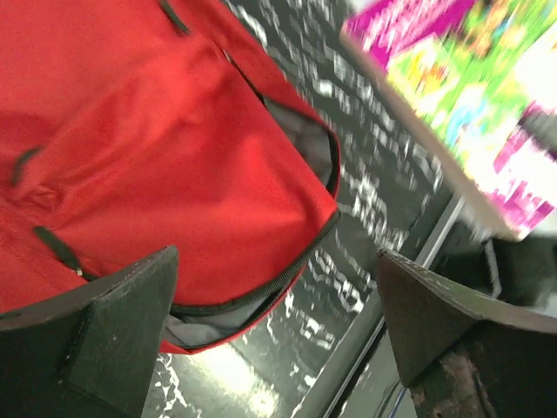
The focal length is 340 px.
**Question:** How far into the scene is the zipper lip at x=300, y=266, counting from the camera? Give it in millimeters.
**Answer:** Somewhere near 275 mm.

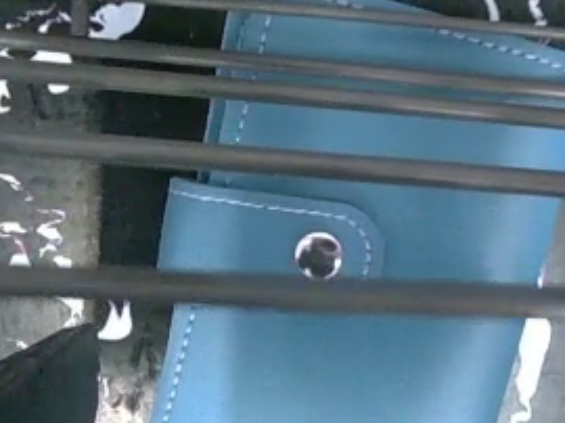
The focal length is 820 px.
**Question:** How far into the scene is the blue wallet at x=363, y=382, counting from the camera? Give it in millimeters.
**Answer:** Somewhere near 170 mm.

